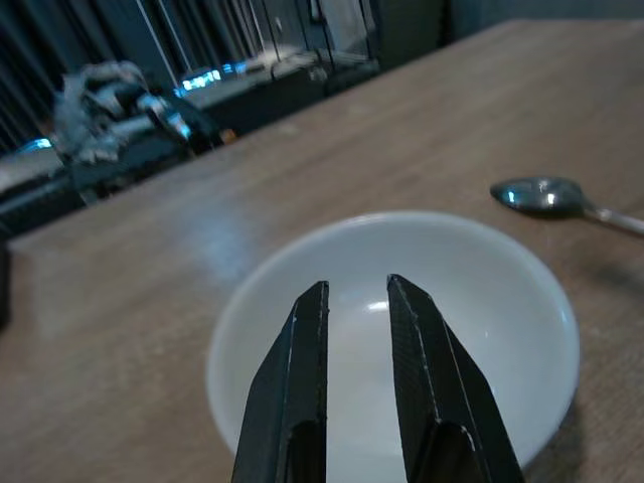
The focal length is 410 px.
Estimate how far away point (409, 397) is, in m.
0.079
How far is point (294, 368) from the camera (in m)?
0.074
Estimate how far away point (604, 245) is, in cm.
24.3
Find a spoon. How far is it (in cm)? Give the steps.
Pixel: (548, 196)
Edge pixels: (566, 216), (572, 181)
Size in pixels = sqrt((572 - 566)**2 + (216 - 181)**2) = 36 px
Actual size ~ 2.5 cm
Depth = focal length * actual size / size in pixels = 410 * 2.5 / 36 = 28.5 cm
